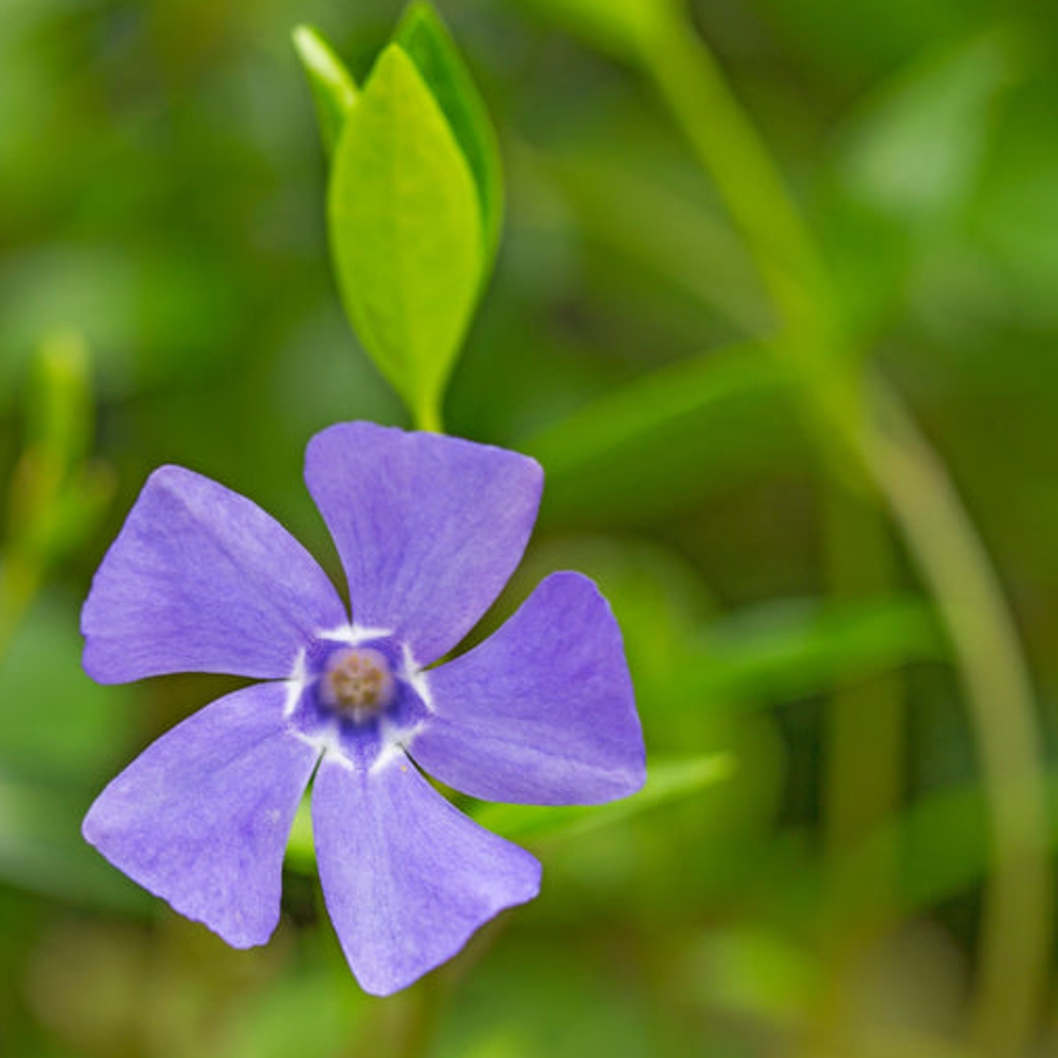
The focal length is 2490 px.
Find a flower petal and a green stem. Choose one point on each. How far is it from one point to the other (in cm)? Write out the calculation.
Flower petal: pixel (203, 587), depth ≈ 12.9 cm
Green stem: pixel (917, 520), depth ≈ 18.7 cm
Difference across the image ≈ 4.9 cm
Depth difference = 18.7 − 12.9 = 5.8 cm
Total distance = √(difference across the image² + depth difference²) = √(4.9² + 5.8²) = 7.6 cm
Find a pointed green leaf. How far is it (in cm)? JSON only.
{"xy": [403, 234], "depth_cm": 13.6}
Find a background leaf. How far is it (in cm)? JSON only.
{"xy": [458, 111], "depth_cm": 13.9}
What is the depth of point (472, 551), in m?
0.13
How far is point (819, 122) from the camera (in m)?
0.25
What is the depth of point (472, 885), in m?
0.12
